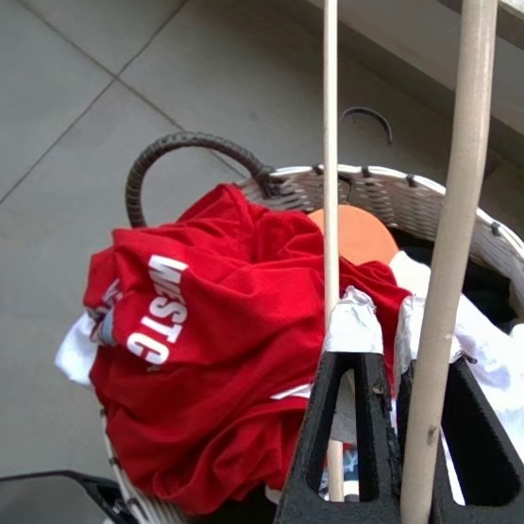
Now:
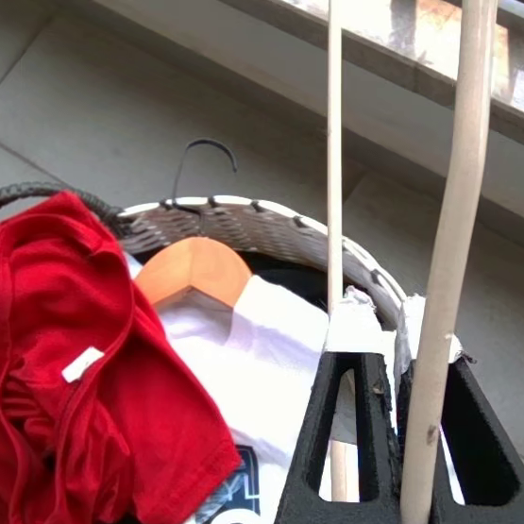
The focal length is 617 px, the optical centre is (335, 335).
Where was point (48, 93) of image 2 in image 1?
[194, 54]
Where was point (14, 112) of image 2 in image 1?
[160, 69]
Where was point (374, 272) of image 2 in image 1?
out of view
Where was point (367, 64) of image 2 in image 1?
out of view
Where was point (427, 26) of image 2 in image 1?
out of view
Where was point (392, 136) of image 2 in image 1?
out of view
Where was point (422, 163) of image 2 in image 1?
out of view
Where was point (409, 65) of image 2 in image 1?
out of view
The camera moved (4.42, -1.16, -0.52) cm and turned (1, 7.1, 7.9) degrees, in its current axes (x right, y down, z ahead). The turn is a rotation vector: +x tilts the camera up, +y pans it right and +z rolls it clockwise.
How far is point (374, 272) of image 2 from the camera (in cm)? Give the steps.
Same point in image 1: out of view, so can't triangulate
Depth ≈ 45.3 cm
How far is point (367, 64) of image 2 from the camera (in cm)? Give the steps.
Same point in image 1: out of view, so can't triangulate
Depth ≈ 61.6 cm
